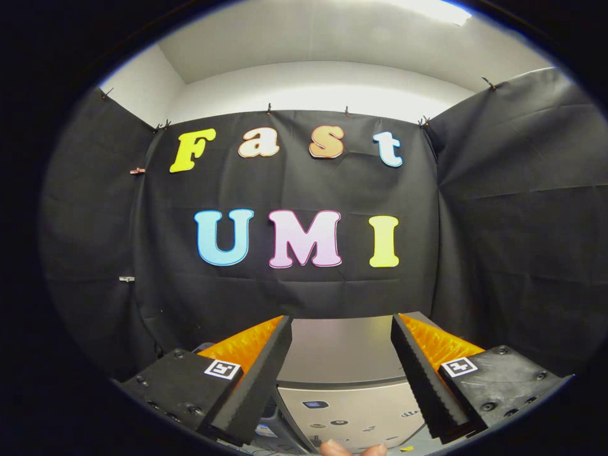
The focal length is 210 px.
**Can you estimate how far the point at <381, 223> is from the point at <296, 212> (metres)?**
Close to 0.448 metres.

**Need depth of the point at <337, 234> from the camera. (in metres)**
Depth: 1.030 metres.

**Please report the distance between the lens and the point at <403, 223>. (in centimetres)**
101.3 centimetres from the camera.

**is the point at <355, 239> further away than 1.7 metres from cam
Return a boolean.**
false

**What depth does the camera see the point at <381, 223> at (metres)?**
1.030 metres.

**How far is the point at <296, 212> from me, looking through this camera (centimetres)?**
Maybe 104.5 centimetres.

